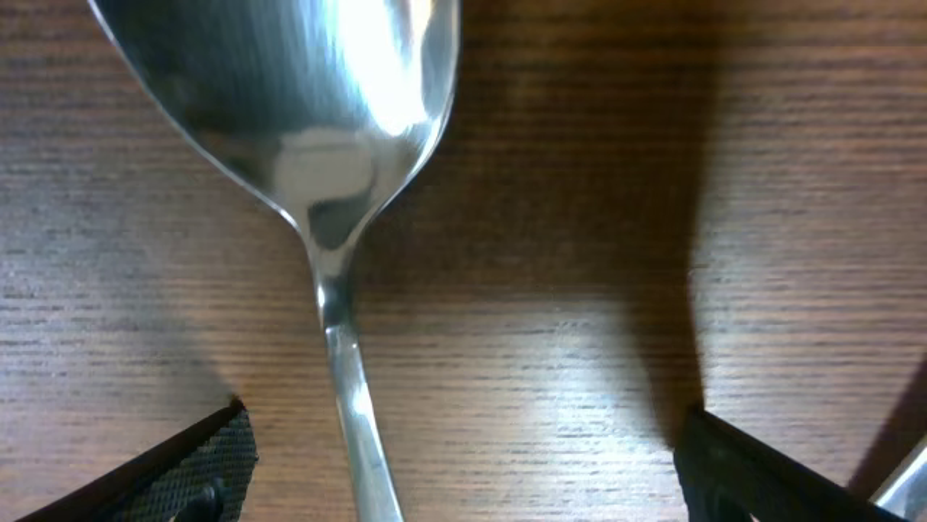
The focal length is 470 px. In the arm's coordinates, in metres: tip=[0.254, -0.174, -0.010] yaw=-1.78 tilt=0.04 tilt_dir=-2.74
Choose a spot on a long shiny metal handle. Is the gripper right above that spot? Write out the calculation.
Long shiny metal handle: pixel (374, 492)
Spot straight below the gripper: (458, 428)
Error right in the picture ≈ -0.019 m
Error up in the picture ≈ -0.020 m
Picture right, in the arm's axes = (cos(yaw), sin(yaw)) = (cos(-1.78), sin(-1.78)) = (-0.208, -0.978)
Picture up, in the arm's axes = (-sin(yaw), cos(yaw)) = (0.978, -0.208)
Move = error right · picture right + error up · picture up = -0.019 · (-0.208, -0.978) + (-0.020) · (0.978, -0.208) = (-0.016, 0.023) m
Target = tip + move = (0.254, -0.174) + (-0.016, 0.023) = (0.238, -0.151) m
Length of the move = √((-0.016)² + 0.023²) = 0.028 m
Lined up (within 0.02 m)? 0.028 ≥ 0.02, so no
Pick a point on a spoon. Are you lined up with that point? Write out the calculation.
Spoon: pixel (300, 86)
Spot straight below the gripper: (458, 428)
Error right in the picture ≈ -0.020 m
Error up in the picture ≈ 0.066 m
Picture right, in the arm's axes = (cos(yaw), sin(yaw)) = (cos(-1.78), sin(-1.78)) = (-0.208, -0.978)
Picture up, in the arm's axes = (-sin(yaw), cos(yaw)) = (0.978, -0.208)
Move = error right · picture right + error up · picture up = -0.020 · (-0.208, -0.978) + 0.066 · (0.978, -0.208) = (0.069, 0.006) m
Target = tip + move = (0.254, -0.174) + (0.069, 0.006) = (0.323, -0.168) m
Length of the move = √(0.069² + 0.006²) = 0.069 m
Lined up (within 0.02 m)? 0.069 ≥ 0.02, so no
